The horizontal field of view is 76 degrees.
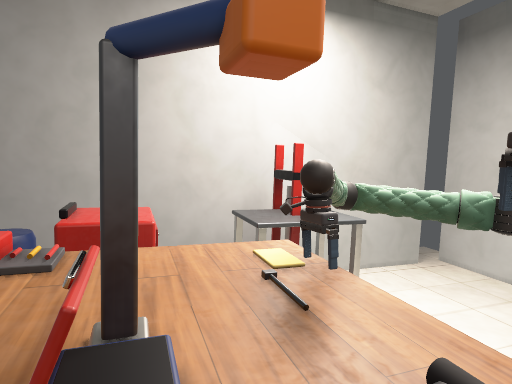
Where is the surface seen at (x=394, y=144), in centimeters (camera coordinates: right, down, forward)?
(159.9, -54.8, 380.4)

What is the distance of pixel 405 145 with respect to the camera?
3.86 m

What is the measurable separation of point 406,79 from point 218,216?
2651 millimetres

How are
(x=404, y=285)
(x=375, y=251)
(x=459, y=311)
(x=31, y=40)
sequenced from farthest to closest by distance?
1. (x=375, y=251)
2. (x=404, y=285)
3. (x=459, y=311)
4. (x=31, y=40)

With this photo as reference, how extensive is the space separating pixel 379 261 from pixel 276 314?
11.471ft

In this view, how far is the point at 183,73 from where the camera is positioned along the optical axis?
9.580ft

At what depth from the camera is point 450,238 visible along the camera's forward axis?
162.80 inches

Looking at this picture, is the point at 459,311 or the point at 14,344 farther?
the point at 459,311

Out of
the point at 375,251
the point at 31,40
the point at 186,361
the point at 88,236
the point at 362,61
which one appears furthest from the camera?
the point at 375,251

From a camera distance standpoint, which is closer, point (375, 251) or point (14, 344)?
point (14, 344)

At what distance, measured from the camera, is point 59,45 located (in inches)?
101.49

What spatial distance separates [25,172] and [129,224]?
8.476 feet

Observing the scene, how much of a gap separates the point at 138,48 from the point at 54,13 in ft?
8.93

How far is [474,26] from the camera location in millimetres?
3846

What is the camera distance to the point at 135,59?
53.8 centimetres

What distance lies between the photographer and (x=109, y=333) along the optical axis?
56.5 cm

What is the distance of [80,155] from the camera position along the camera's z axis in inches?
106.42

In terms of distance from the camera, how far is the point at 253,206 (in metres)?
3.27

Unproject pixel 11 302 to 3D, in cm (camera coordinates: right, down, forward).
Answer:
(-56.3, 25.5, 75.9)

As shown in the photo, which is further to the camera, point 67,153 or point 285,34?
point 67,153

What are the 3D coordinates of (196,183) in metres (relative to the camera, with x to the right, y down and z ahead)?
(-0.552, -0.079, 3.056)

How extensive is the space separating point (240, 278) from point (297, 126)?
2602 mm

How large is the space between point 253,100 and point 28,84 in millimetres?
1838
